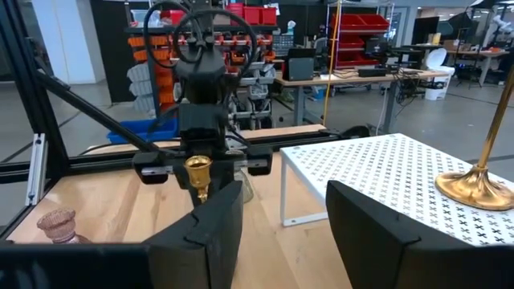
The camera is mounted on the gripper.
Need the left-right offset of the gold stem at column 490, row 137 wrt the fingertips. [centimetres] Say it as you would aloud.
Right twenty-two centimetres
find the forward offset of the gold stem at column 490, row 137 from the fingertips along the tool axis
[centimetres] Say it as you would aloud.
Fifteen centimetres
